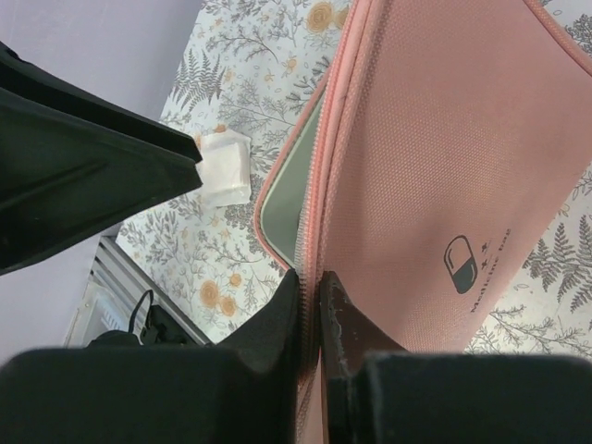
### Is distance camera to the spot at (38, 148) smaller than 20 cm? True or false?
true

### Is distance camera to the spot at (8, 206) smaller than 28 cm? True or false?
true

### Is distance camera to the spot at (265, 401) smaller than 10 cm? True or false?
true

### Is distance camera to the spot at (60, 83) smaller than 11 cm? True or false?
false

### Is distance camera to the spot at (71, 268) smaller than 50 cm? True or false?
false

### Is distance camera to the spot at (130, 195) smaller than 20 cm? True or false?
true

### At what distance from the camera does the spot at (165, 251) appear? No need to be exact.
65 cm

